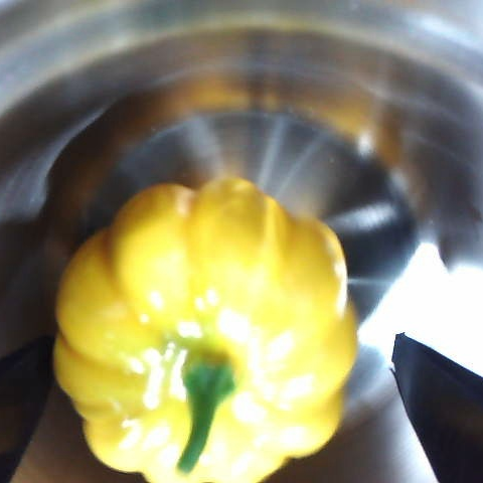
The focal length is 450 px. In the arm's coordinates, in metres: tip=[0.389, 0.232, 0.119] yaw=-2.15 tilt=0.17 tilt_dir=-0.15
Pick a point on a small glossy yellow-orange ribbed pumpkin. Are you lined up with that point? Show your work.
Small glossy yellow-orange ribbed pumpkin: at (205, 332)
Going straight down, the gripper lands at: (227, 349)
Offset right in the image ~ -0.003 m
Offset up in the image ~ 0.016 m
Image right, in the arm's axes = (cos(yaw), sin(yaw)) = (cos(-2.15), sin(-2.15)) = (-0.547, -0.837)
Image up, in the arm's axes = (-sin(yaw), cos(yaw)) = (0.837, -0.547)
Move = offset right * image right + offset up * image up = -0.003 * (-0.547, -0.837) + 0.016 * (0.837, -0.547) = (0.015, -0.006) m
Target = tip + move = (0.389, 0.232) + (0.015, -0.006) = (0.404, 0.226) m
Length of the move = sqrt(0.015**2 + (-0.006)**2) = 0.016 m
Lined up (within 0.02 m)? 0.016 < 0.02, so yes
